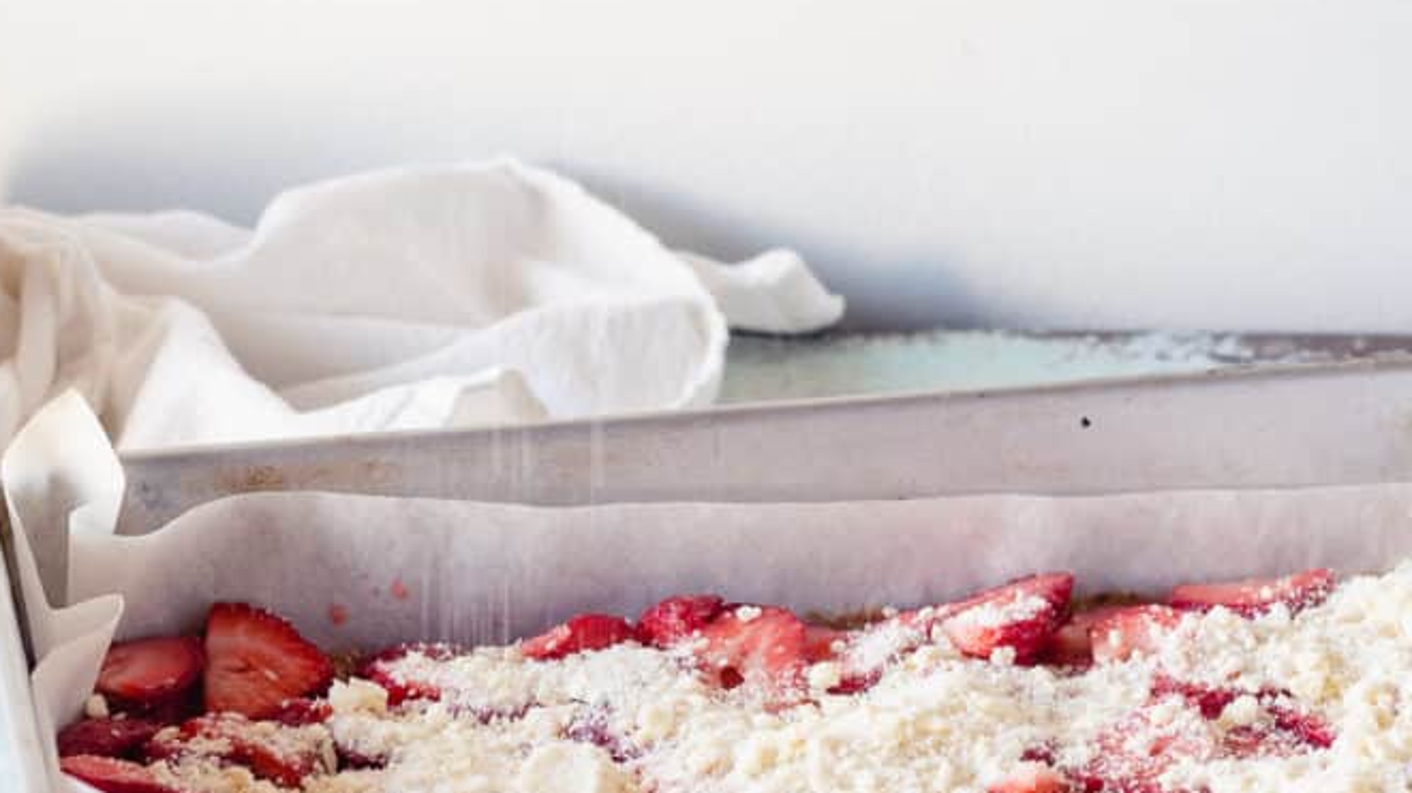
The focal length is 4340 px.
Question: Is the surface at (x=1314, y=494) at less than 18 inches from the camera? Reply YES or NO.
Answer: NO.

Question: depth from camera for the red strawberry slice at (x=1256, y=595)
I need it in inches.
Answer: Estimated at 33.7 inches.

Question: Depth estimate for the surface at (x=580, y=625), please. I need it in inches.
Answer: 33.4 inches from the camera.

Question: Let me check the distance from the surface at (x=349, y=708) to the red strawberry slice at (x=1256, y=595). I need it in inches.
Answer: Estimated: 7.1 inches.

